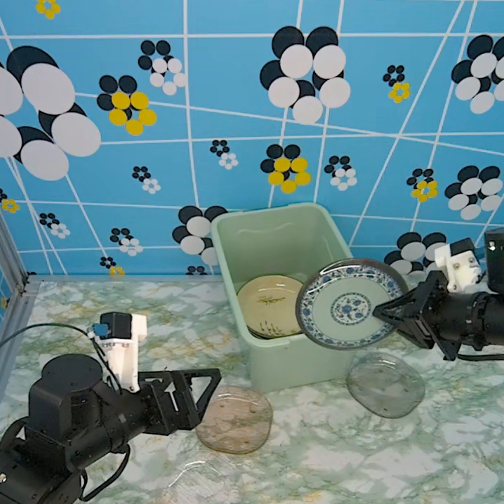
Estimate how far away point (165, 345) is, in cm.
110.4
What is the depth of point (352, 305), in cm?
70.7
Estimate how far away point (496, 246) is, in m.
0.522
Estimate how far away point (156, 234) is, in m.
1.181
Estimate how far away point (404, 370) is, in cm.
105.3
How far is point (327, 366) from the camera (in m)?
1.024
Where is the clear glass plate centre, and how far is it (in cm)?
(202, 498), 89.8 cm
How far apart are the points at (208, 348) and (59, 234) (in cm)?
43.7
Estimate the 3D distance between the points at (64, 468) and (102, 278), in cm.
80.5
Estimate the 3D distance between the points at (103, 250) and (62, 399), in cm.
80.2
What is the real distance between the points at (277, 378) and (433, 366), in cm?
33.0
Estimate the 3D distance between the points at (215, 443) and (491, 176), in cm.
77.5
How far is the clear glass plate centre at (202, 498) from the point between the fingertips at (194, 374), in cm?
32.8
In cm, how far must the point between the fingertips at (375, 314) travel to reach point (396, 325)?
5.9
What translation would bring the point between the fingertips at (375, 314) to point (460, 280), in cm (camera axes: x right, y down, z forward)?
8.6, -4.0, -6.2
